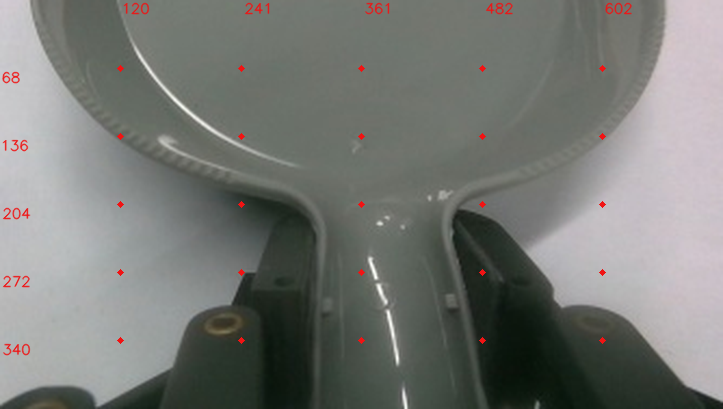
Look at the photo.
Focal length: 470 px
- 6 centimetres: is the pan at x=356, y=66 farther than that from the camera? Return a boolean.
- true
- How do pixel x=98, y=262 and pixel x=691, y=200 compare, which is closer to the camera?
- pixel x=98, y=262
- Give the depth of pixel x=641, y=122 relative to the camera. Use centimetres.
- 15.4 centimetres
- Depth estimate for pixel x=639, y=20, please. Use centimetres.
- 16.4 centimetres
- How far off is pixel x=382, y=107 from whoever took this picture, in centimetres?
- 14.3 centimetres
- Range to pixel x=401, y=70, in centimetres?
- 15.4 centimetres
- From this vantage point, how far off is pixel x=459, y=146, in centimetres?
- 13.7 centimetres
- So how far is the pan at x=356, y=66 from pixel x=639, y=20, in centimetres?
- 9.8 centimetres
